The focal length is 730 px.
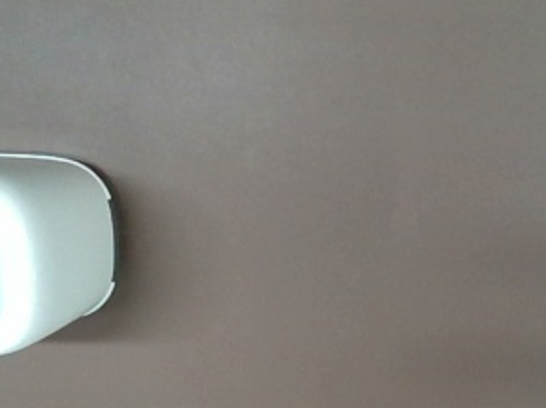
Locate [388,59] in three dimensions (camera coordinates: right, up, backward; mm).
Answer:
(94, 115, -599)

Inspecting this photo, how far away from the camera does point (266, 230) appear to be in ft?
2.041

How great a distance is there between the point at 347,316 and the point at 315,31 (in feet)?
0.775

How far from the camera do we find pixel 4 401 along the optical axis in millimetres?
663

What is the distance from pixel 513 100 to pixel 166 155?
28.7 centimetres

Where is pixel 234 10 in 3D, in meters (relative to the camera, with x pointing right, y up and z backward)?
(-0.029, 0.153, -0.611)

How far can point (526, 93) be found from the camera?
0.588 m

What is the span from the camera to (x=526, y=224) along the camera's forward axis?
1.952ft

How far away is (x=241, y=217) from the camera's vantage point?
0.624 metres

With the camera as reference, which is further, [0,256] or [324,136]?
[324,136]

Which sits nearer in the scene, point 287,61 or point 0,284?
point 0,284

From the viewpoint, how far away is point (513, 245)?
23.53 inches

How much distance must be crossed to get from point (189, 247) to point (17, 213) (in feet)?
0.585

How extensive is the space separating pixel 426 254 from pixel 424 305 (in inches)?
1.73

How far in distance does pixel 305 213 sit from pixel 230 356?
0.142 meters

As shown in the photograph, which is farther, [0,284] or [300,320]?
[300,320]

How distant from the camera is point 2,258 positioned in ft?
1.586

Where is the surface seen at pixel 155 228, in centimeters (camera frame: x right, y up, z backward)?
(-9.9, -2.2, -63.4)

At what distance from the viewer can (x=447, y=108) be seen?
59.6cm

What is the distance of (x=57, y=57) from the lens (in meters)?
0.632

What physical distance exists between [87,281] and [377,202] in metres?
0.240
